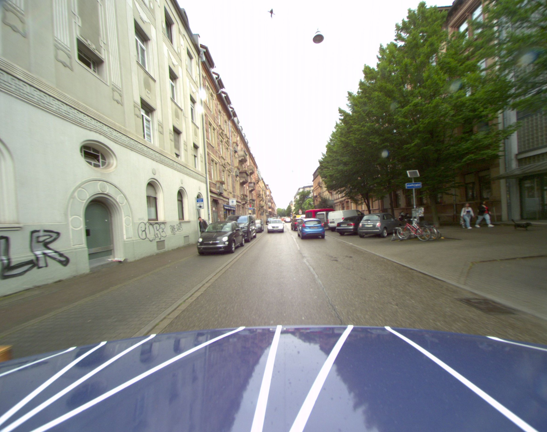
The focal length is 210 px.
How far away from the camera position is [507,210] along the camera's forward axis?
12.4m

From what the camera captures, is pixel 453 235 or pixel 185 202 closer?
pixel 453 235

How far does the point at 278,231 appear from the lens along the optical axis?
22068mm

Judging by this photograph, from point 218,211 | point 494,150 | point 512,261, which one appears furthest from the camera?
point 218,211

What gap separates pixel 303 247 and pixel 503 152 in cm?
1369

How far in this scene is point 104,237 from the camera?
792cm

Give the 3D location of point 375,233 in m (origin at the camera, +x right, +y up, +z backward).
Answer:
(6.01, -1.01, -12.15)

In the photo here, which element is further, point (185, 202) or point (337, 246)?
point (185, 202)

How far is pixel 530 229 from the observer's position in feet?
31.6

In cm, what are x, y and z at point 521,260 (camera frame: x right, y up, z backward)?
(720, -129, -585)

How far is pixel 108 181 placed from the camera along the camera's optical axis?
7.88 m

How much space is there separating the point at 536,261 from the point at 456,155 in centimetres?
1004

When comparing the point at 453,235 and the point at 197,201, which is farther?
the point at 197,201

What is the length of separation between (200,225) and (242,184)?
2258cm

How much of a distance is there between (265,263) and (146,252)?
565cm

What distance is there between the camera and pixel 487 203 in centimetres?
1344

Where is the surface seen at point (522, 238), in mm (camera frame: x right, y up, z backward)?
(10378, -935, -8407)

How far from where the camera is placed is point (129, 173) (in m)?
8.96

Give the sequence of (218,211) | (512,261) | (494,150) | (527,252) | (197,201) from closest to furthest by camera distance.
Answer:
(512,261) → (527,252) → (494,150) → (197,201) → (218,211)

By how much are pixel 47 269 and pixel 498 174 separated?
21.7 metres

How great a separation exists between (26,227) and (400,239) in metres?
14.0

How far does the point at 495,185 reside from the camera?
13039mm

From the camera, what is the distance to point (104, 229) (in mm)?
8076
